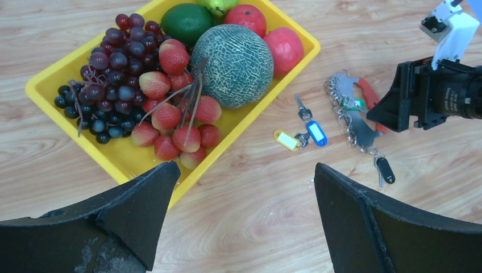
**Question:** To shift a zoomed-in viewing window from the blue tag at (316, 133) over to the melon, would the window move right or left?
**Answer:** Left.

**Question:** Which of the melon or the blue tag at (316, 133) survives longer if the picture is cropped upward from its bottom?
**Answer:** The melon.

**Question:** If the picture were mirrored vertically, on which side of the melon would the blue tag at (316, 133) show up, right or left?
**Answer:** Right.

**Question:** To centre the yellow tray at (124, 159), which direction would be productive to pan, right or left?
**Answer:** Left.

